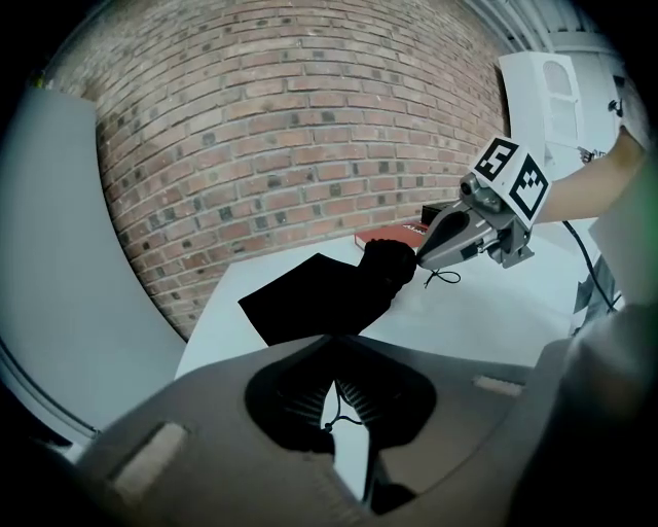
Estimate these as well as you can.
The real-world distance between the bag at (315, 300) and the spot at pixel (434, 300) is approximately 0.220 metres.
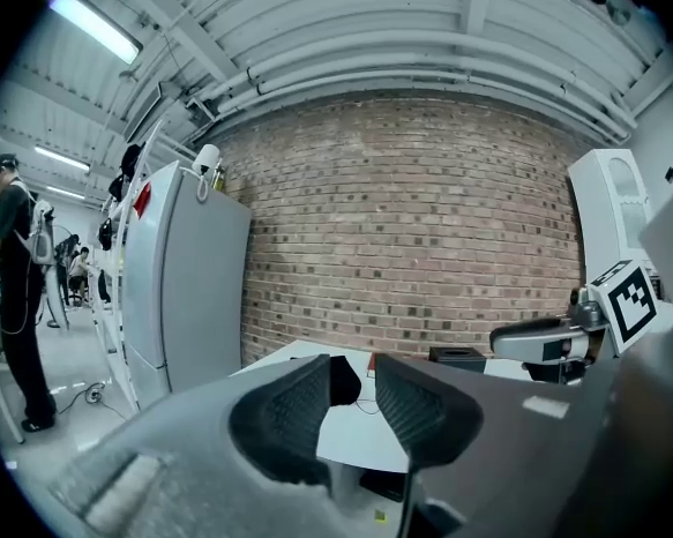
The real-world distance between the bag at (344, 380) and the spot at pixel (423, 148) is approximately 1.215 metres.
